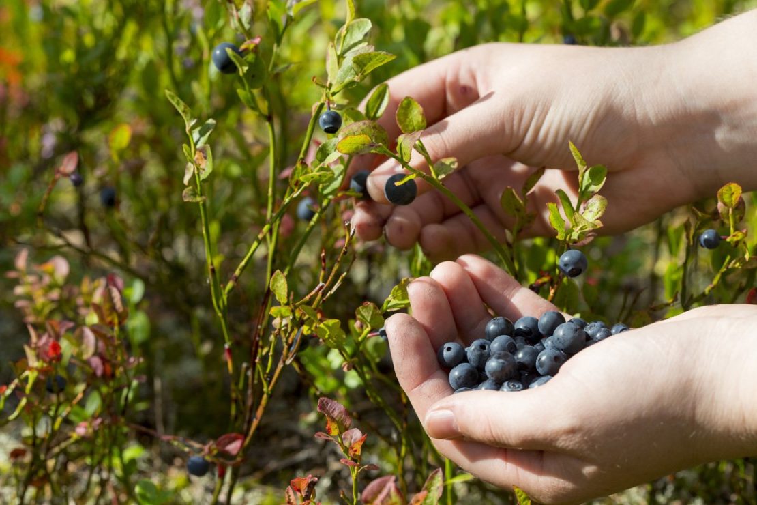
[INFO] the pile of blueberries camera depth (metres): 0.430
